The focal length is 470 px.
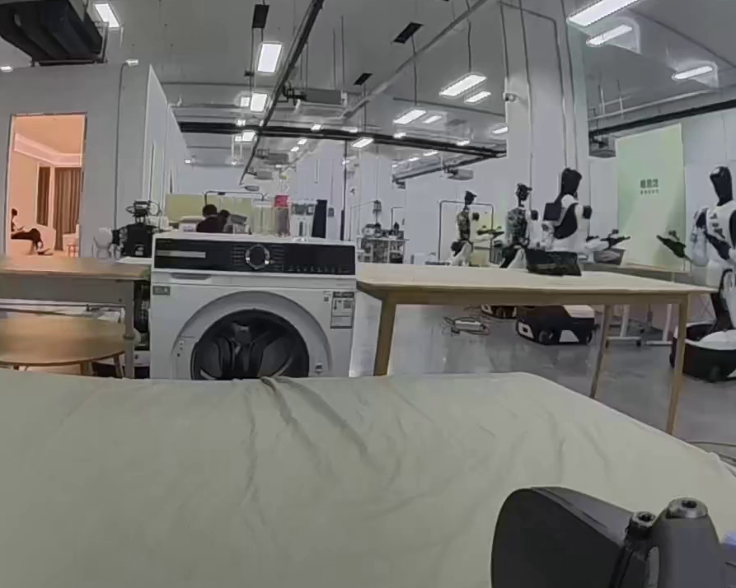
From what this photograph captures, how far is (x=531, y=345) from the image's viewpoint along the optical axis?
404.4 cm

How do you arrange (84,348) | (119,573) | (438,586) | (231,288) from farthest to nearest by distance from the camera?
(84,348), (231,288), (438,586), (119,573)

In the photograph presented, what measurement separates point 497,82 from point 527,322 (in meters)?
5.632

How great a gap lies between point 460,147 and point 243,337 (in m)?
7.654

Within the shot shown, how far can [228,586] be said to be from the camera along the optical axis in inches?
13.16

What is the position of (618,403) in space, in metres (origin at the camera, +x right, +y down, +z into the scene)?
(1.547, 0.655, 2.610)

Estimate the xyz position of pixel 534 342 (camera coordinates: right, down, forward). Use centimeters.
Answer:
(152.2, 43.5, 415.3)

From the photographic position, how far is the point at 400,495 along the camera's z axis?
52.4cm

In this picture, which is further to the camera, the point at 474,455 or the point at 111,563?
the point at 474,455

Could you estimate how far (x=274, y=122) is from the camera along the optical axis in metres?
8.100

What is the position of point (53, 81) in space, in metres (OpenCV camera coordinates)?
(-4.074, -2.904, 4.826)

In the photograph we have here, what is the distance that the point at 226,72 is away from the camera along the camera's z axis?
7978 millimetres

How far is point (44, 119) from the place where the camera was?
5.162 metres

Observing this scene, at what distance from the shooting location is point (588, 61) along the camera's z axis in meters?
8.409

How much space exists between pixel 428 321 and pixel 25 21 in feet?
18.370

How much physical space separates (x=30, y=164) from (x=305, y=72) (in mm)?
5548

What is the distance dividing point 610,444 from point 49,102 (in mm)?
6759

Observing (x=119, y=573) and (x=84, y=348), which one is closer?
(x=119, y=573)

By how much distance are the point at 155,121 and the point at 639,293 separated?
6.524m

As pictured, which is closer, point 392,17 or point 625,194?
point 625,194

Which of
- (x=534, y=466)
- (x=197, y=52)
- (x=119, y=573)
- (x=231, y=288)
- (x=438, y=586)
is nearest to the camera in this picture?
(x=119, y=573)

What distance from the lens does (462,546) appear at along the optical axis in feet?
1.427

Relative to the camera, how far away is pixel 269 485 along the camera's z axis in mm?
511
